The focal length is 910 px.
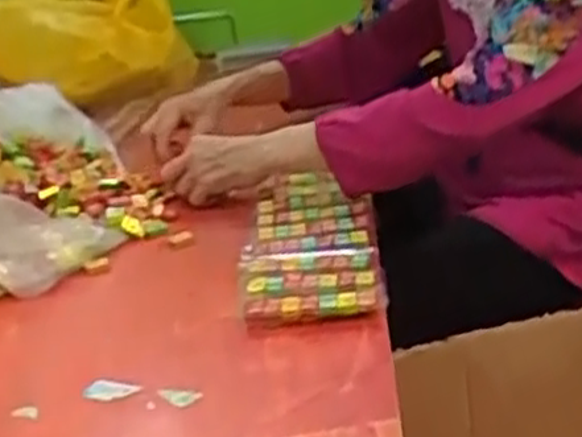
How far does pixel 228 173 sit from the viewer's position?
3.394ft

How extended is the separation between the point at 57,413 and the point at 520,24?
61.6 cm

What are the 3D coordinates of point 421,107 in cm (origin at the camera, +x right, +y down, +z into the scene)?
(13.6, -11.5, 94.0)

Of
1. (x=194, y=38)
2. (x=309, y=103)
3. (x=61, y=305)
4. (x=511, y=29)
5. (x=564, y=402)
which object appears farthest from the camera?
(x=194, y=38)

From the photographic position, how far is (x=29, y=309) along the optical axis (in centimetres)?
88.3

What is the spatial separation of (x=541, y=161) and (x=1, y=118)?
2.452 feet

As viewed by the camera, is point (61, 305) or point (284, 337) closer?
point (284, 337)

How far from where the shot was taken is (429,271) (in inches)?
47.37

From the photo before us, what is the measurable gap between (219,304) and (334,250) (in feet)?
0.405

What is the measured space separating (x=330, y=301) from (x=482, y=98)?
0.974 feet

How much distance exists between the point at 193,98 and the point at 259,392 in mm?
552

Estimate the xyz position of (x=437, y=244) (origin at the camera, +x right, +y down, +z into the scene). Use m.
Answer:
(0.191, 0.034, 1.175)

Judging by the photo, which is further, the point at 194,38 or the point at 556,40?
the point at 194,38

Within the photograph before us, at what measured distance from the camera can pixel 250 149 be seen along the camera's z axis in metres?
1.021

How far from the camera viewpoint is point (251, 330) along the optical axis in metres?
0.785

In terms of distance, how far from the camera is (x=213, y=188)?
1034 millimetres

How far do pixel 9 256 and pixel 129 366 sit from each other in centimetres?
20.1

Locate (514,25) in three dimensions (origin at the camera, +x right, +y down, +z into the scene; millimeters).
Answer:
(240, -208, 970)

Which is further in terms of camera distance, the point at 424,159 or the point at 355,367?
the point at 424,159

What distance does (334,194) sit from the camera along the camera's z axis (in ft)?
3.380

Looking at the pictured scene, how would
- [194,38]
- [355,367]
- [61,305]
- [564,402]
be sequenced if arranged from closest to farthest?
[355,367] → [61,305] → [564,402] → [194,38]

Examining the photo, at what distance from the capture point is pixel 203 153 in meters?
1.023

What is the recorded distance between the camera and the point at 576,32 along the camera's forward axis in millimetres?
997
